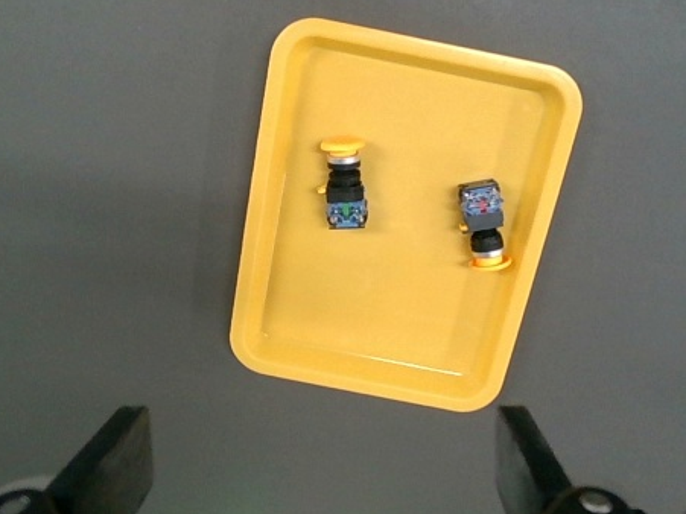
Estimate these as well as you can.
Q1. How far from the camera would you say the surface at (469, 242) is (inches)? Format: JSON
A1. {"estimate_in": 21.7}

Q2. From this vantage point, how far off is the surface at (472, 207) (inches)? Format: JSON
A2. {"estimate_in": 20.1}

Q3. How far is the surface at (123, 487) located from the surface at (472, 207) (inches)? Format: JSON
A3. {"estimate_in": 16.5}

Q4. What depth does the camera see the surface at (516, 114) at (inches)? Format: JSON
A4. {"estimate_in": 20.1}

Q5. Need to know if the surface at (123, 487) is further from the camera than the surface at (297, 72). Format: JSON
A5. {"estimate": false}

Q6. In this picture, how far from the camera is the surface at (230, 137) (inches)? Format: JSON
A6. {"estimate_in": 21.1}

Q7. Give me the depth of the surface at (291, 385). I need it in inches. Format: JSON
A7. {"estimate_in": 24.2}

